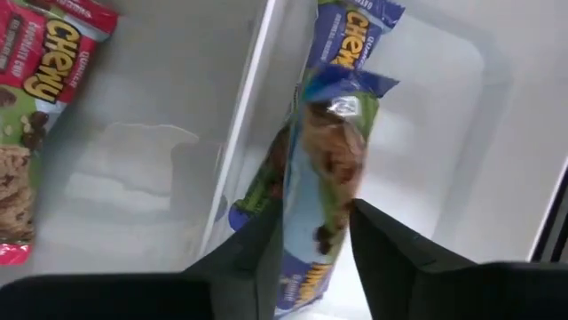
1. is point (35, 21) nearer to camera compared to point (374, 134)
Yes
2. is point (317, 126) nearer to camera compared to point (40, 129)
Yes
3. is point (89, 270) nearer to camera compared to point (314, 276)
No
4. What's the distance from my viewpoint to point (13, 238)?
About 13.4 cm
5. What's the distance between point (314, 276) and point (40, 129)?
About 13.2 cm
